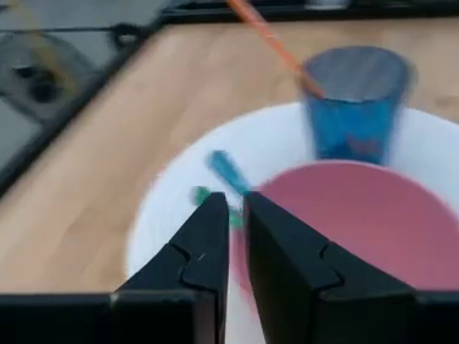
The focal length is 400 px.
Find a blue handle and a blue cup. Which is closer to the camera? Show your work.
Blue handle: pixel (219, 160), depth: about 29.5 cm
Blue cup: pixel (360, 75), depth: about 34.9 cm
Compare the depths: 29.5 < 34.9
Closer: blue handle
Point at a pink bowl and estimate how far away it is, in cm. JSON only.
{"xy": [355, 200], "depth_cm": 30.1}
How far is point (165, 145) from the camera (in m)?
0.486
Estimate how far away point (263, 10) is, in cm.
69.7
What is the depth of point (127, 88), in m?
0.612
